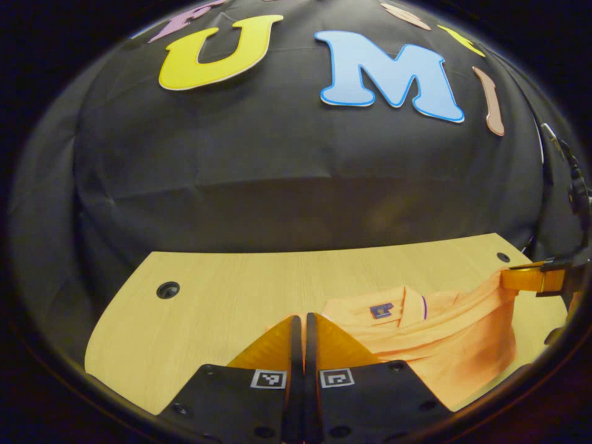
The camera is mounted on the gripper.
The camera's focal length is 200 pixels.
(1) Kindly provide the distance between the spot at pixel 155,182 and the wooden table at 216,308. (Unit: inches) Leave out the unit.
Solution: 14.5
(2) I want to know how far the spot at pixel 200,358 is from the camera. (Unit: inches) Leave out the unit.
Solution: 7.8
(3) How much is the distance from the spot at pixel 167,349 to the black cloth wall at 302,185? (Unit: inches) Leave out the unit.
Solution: 17.1
